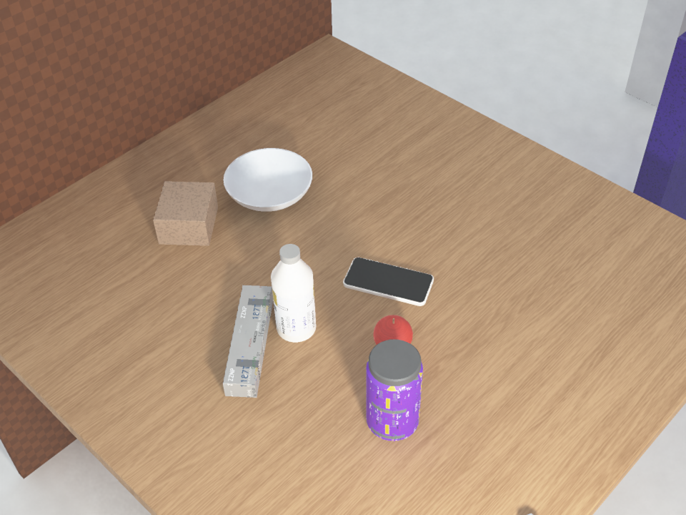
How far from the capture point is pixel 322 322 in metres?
1.465

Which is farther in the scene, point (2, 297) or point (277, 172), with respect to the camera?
point (277, 172)

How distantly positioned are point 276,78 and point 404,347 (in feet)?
2.912

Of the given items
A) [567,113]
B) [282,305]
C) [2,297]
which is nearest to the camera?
[282,305]

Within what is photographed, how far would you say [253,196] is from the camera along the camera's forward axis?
1670mm

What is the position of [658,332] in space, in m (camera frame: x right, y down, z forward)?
(0.502, 0.119, 1.438)

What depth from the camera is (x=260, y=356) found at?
4.544 ft

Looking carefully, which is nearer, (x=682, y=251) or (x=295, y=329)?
(x=295, y=329)

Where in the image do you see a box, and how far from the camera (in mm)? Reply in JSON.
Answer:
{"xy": [186, 213], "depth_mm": 1560}

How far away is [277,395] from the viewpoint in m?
1.368

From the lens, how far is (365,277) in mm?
1520

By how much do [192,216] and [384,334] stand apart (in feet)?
1.350

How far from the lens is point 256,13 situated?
184.3 centimetres

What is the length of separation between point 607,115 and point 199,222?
1799 millimetres

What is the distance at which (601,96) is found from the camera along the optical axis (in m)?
2.987

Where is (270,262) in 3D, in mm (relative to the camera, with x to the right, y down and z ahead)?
(-125, 8, 1560)

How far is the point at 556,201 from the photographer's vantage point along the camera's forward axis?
1.652 m

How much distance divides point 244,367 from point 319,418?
137mm
